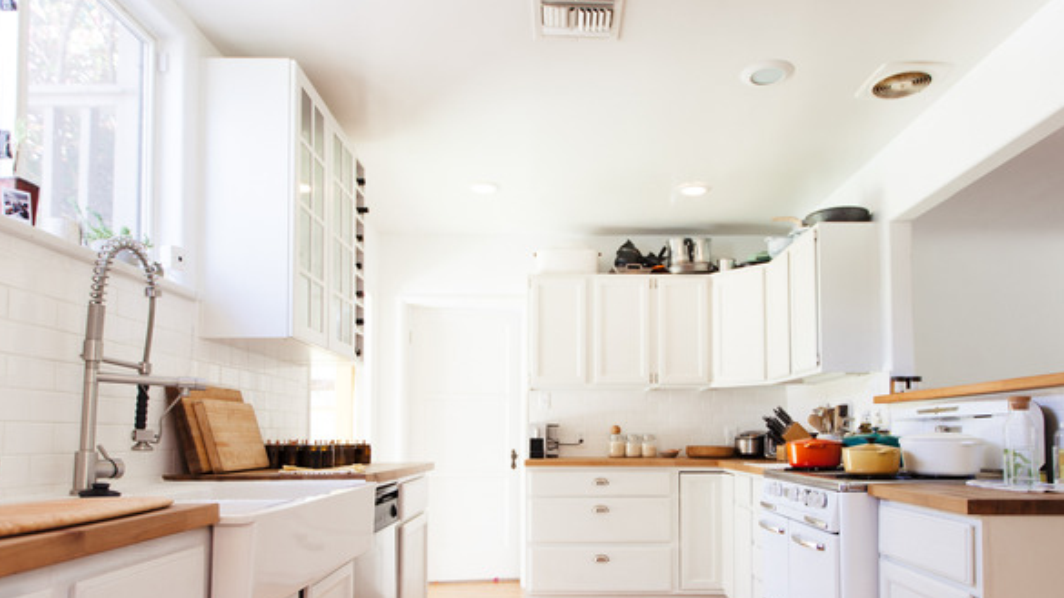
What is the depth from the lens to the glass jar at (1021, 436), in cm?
217.2
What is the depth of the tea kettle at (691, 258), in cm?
461.7
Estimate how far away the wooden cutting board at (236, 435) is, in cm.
245.5
